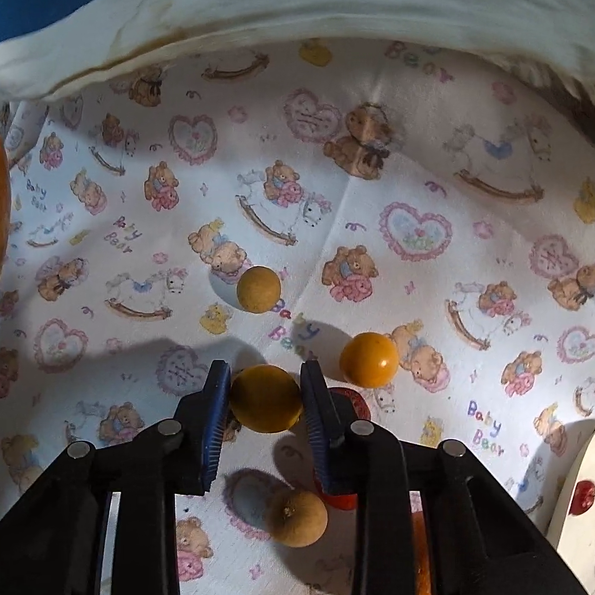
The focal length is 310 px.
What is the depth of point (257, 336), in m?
0.159
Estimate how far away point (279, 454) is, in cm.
12.3
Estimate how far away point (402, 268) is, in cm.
15.1
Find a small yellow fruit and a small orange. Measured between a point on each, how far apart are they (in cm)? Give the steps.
Small yellow fruit: pixel (258, 287), depth ≈ 15.6 cm
Small orange: pixel (369, 357), depth ≈ 13.1 cm
Difference across the image ≈ 6.0 cm
Depth difference = 15.6 - 13.1 = 2.5 cm
Straight-line distance = √(difference across the image² + depth difference²) = √(6.0² + 2.5²) = 6.5 cm
